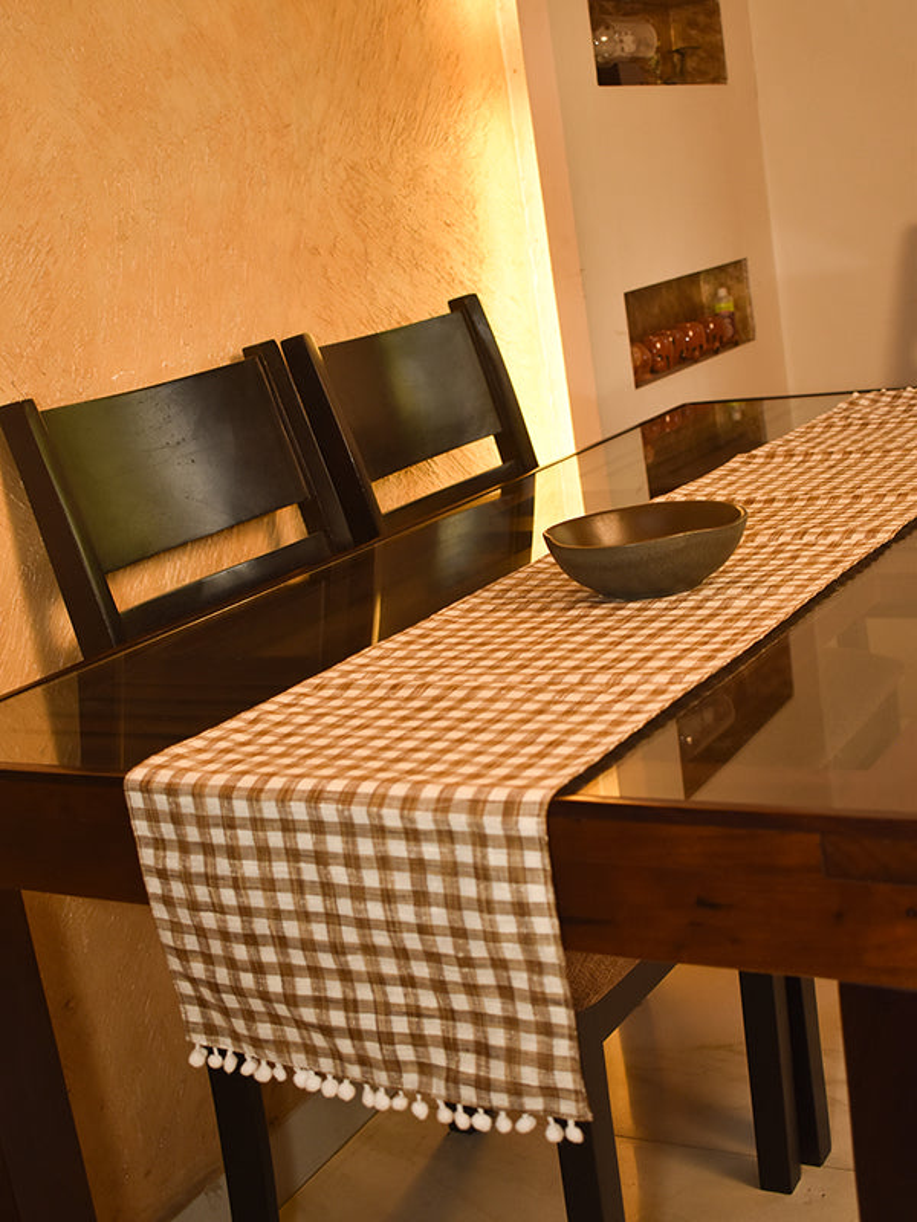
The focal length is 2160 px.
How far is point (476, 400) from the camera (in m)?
3.503
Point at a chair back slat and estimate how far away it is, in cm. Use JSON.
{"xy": [176, 462], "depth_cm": 289.7}
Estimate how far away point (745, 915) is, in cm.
190.2
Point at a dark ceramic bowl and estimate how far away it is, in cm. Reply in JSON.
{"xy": [647, 546], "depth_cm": 233.7}
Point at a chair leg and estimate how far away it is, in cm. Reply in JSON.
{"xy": [771, 1079], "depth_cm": 277.1}
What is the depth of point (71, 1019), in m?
2.807
